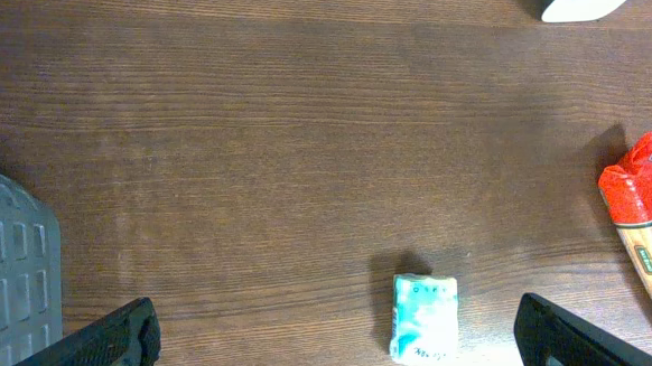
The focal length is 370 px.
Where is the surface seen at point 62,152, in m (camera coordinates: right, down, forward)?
(-0.221, -0.025, 0.312)

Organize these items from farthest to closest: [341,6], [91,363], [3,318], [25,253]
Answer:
[341,6]
[25,253]
[3,318]
[91,363]

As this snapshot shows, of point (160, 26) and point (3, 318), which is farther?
point (160, 26)

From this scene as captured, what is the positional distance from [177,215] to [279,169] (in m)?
0.096

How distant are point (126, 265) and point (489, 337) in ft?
1.105

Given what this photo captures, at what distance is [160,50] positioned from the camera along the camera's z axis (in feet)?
1.097

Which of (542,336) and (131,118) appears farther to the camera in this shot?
(131,118)

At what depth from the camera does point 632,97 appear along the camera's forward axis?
40.3 centimetres

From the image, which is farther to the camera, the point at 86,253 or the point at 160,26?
the point at 160,26

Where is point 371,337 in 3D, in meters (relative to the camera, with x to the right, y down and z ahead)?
(0.042, 0.141, 0.328)

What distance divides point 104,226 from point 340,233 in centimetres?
20.0

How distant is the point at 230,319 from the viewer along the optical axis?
1.028 feet

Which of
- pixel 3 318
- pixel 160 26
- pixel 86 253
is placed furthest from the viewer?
pixel 160 26

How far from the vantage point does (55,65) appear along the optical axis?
32.0 cm

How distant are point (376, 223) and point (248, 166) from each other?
130 millimetres

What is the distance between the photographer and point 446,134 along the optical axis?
0.364 meters

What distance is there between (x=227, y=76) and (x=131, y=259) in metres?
0.180

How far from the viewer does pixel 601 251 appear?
373 mm

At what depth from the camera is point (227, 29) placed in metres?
0.346

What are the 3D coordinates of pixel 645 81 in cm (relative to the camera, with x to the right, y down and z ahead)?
(37.4, -11.9, 40.8)

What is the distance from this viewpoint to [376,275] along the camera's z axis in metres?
0.336

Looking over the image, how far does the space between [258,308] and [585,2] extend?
44.5cm

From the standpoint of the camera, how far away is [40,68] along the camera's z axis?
31.8 cm
